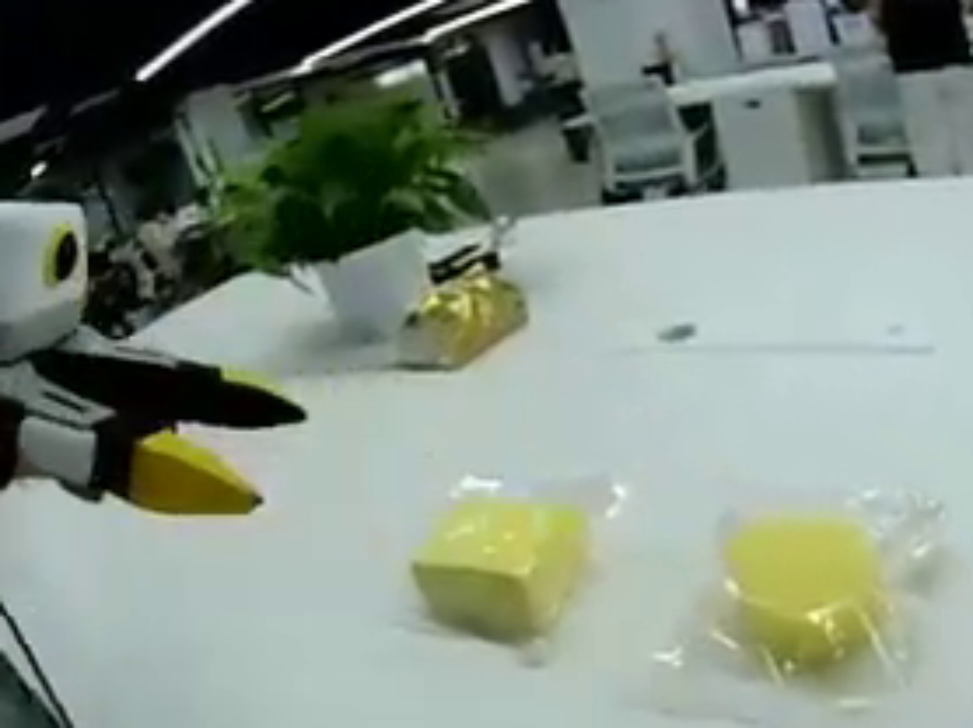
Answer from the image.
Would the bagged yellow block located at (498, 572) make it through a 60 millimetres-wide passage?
no
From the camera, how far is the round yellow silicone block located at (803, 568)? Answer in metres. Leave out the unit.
0.315
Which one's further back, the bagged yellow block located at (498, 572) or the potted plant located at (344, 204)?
potted plant
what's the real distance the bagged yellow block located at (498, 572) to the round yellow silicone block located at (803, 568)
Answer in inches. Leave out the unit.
6.2
